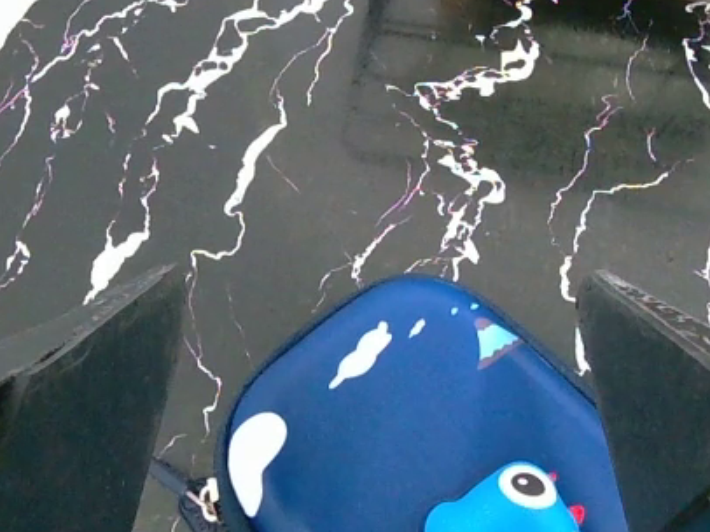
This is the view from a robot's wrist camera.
Give the distance from the end effector fingertips to the small bright blue dinosaur pouch @ (413, 466). [mm] 56 mm.
